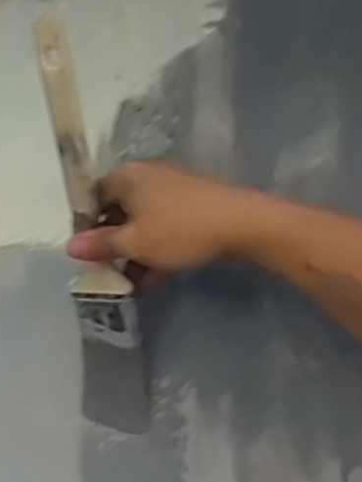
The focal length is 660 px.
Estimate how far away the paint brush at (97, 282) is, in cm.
45.5
